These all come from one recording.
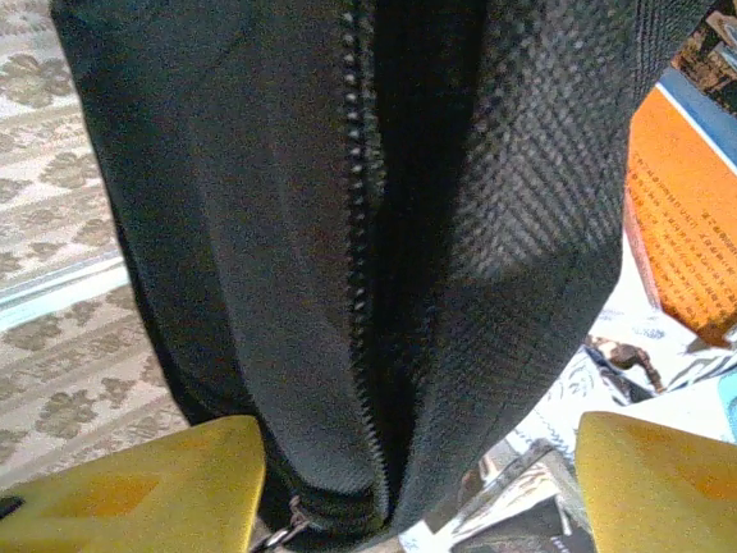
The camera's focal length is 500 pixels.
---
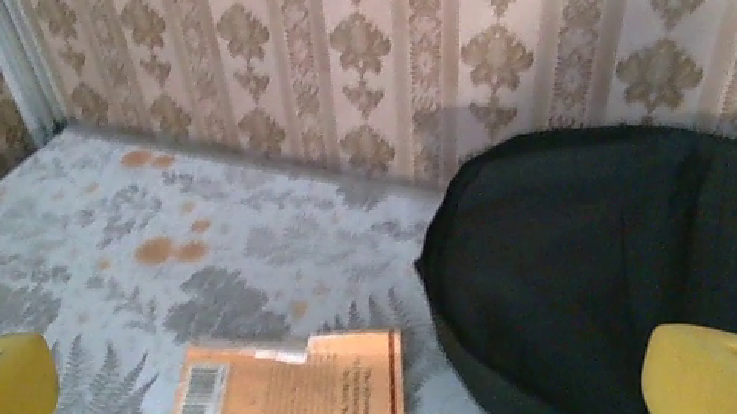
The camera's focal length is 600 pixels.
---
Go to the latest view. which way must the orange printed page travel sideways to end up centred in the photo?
right
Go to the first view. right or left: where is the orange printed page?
right
